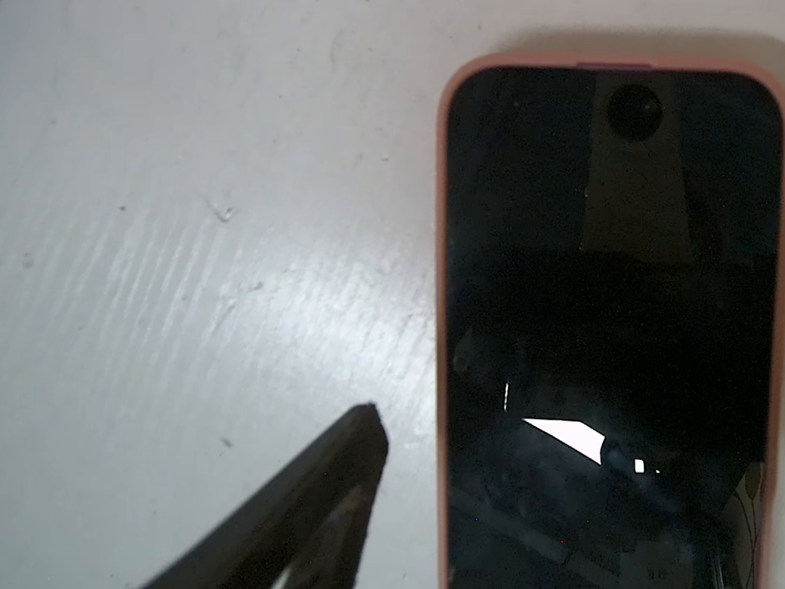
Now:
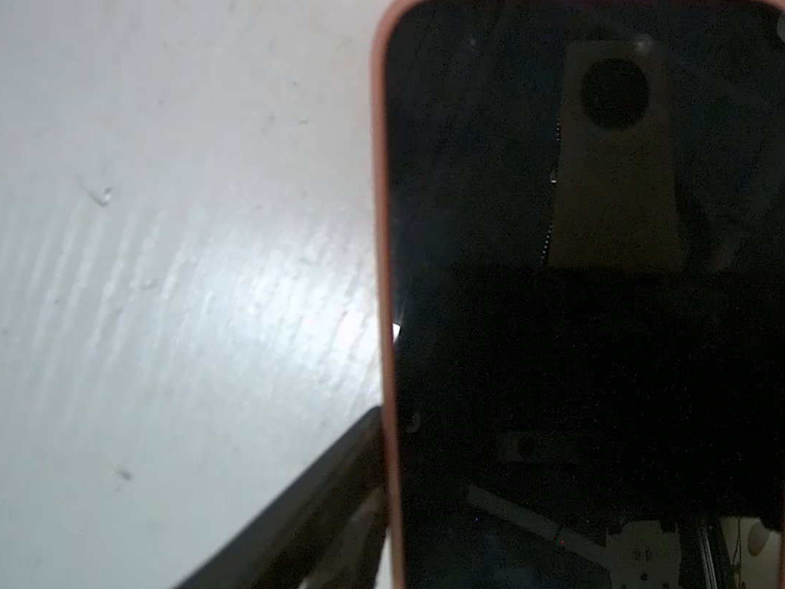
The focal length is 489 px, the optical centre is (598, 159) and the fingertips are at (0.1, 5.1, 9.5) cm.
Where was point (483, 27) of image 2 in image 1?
[528, 85]
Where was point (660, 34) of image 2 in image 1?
[670, 76]
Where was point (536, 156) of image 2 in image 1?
[571, 176]
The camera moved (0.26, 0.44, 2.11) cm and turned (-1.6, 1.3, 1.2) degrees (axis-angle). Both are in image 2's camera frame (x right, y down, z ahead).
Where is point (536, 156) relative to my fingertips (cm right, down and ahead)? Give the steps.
Match in image 1: (571, 176)
Lens distortion: small
With the camera's turn undone = (571, 176) rotated by (1.6, -1.3, -1.2) degrees = (560, 163)
Disparity in x = 560 - 536 = 24 px
Pixels from centre = 560 - 598 = -38 px
Depth = (focal length · move right - pixels from centre · move ahead) / disparity = (489 · 0.26 - (-38) · 2.11) / 24 = (127.14 - (-80.18)) / 24 = 207.32 / 24 = 8.6 cm
Right of the camera = (x - centre x) · depth / focal length = (536 - 598) · 8.6 / 489 = -1.1 cm
Down from the camera = (y - centre y) · depth / focal length = (156 - 159) · 8.6 / 489 = -0.1 cm
Offset = (right, down, depth) - fingertips = (-1.1, -0.1, 8.6) - (0.1, 5.1, 9.5) = (-1.2, -5.2, -0.9) cm
Is that point where the fingertips would close? no
